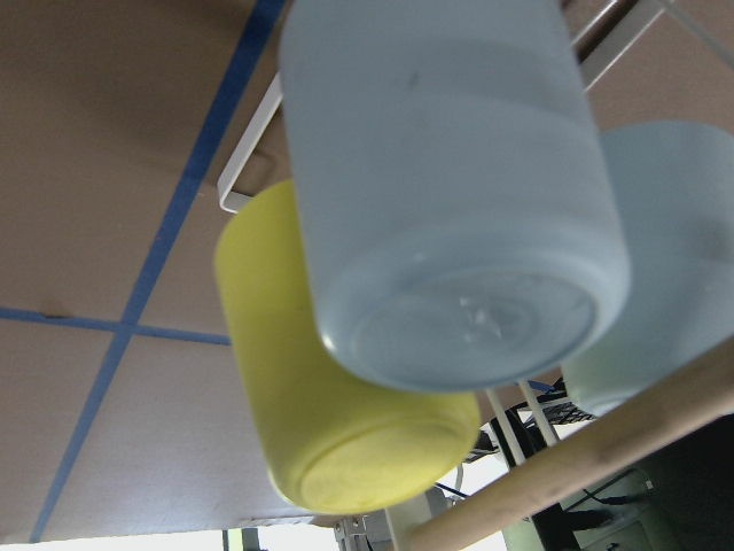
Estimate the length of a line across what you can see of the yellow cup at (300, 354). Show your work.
Physical size ≈ 9.0 cm
Endpoints: (215, 255), (418, 492)
Apparent size = √((418 − 215)² + (492 − 255)²) = 312 px
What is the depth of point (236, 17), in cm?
19.9
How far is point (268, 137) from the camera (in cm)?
24.0
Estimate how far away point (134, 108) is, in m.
0.217
